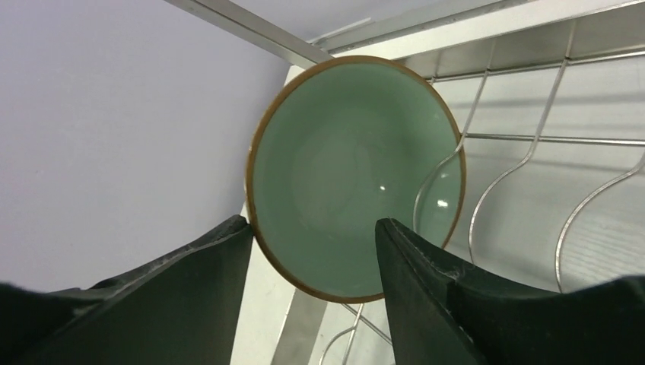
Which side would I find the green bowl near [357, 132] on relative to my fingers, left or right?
right
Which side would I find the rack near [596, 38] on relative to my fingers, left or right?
right
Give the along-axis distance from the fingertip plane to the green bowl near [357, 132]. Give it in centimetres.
5.3
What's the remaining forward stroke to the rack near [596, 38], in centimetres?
4.6
